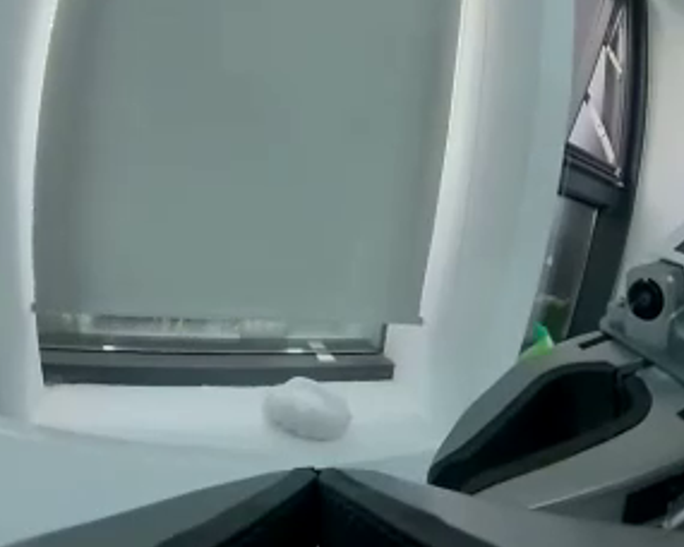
The distance between the lens and the spot at pixel (186, 207) is fifty-five centimetres.
The estimated depth of the spot at pixel (118, 269) from the camera is fifty-three centimetres.
The real-world distance between the spot at pixel (118, 269) and the spot at pixel (286, 145) is approximately thirty-five centimetres.
